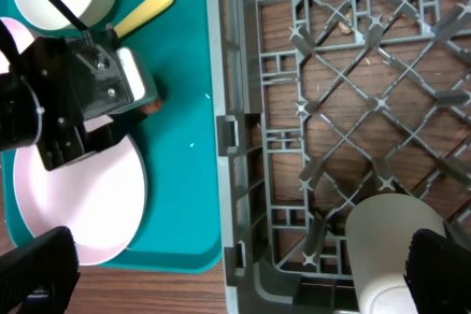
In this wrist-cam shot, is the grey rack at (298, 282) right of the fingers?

yes

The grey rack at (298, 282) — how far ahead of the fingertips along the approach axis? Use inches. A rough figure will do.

6 inches more.

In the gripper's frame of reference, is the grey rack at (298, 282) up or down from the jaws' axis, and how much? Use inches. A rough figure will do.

Move the gripper 8 inches down.

